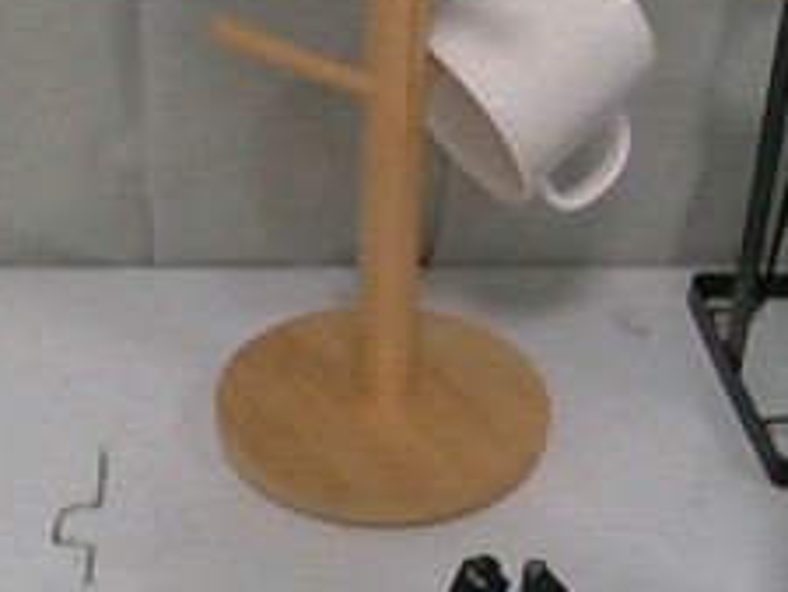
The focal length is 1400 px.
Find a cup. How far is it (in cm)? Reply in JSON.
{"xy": [541, 54], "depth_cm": 46.3}
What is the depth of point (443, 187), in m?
0.604
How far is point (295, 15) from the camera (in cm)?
54.1
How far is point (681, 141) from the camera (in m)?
0.594
